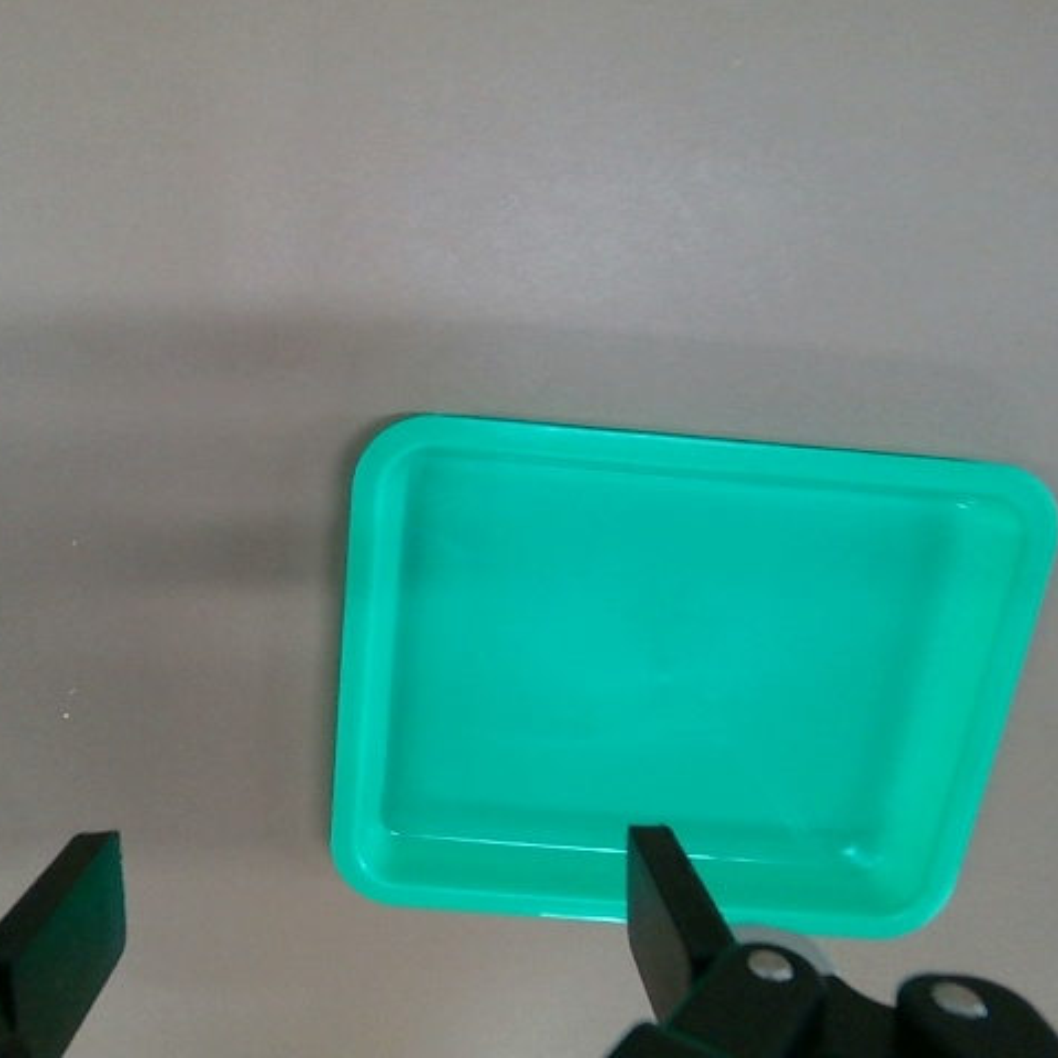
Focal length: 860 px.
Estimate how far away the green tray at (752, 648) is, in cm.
42.4
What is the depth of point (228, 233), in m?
0.386
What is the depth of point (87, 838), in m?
0.144
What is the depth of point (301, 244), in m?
0.387
